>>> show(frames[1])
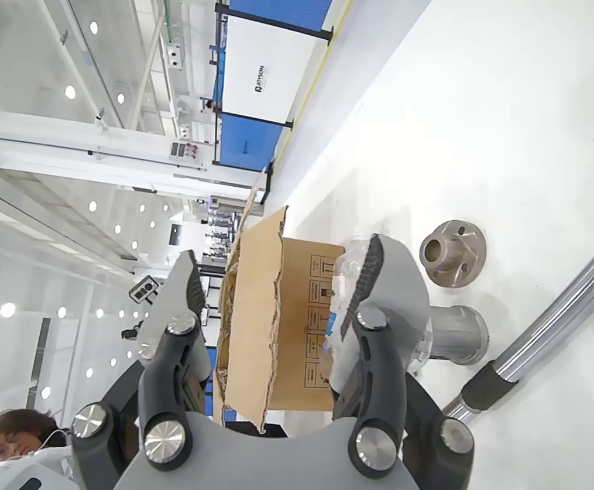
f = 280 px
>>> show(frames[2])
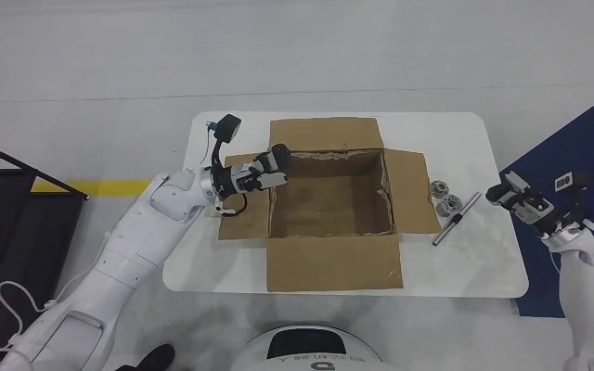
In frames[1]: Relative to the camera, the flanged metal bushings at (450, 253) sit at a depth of 8.5 inches.
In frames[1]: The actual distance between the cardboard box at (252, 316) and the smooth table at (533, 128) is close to 11.9 inches.
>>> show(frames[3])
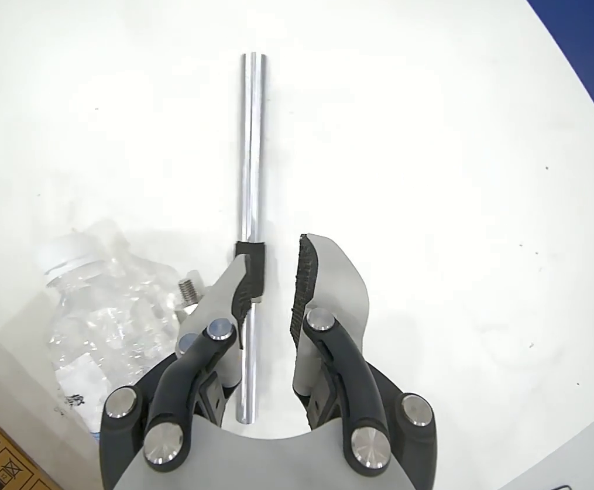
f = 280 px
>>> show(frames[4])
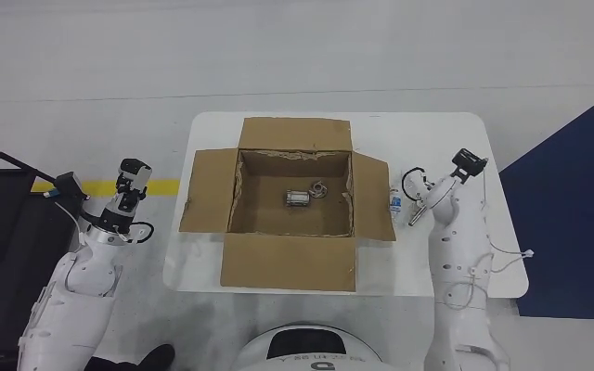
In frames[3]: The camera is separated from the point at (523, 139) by 6.8 inches.
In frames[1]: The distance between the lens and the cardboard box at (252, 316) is 12.8 inches.
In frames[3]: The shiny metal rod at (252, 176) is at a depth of 6.6 inches.
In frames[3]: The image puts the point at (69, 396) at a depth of 5.3 inches.
